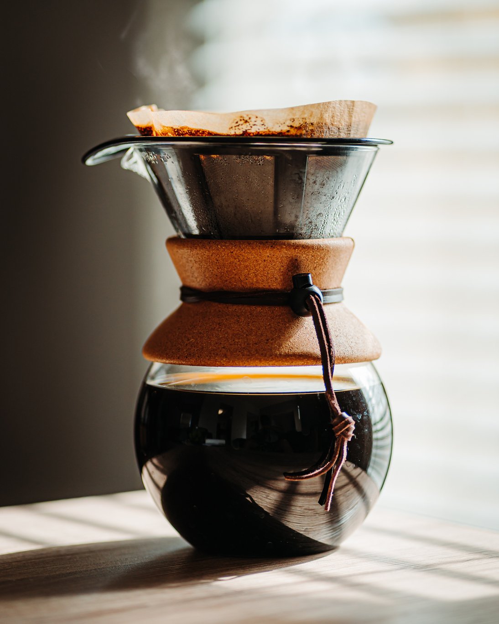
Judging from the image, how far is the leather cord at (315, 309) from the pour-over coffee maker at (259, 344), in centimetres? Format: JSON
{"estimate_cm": 3.2}
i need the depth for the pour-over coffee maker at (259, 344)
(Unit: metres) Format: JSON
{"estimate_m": 0.564}
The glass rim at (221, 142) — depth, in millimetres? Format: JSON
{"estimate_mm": 550}
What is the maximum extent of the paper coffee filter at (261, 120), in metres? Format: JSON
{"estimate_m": 0.121}
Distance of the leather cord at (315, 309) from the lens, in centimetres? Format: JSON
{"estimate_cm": 55.8}
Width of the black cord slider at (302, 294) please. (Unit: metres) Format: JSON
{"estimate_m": 0.016}
